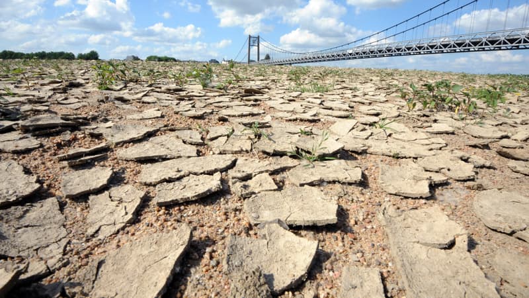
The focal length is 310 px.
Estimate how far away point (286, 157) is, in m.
0.681
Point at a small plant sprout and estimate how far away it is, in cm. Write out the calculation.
Location: (313, 151)
Opposite edges: (289, 155), (328, 139)
Size in the image = √((328 − 289)² + (155 − 139)²) = 42 px
True size ≈ 9.0 cm
Depth = focal length × true size ÷ size in the image = 310 × 9.0 ÷ 42 = 66.4 cm
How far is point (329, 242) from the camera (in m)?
0.544
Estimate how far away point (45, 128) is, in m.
0.712
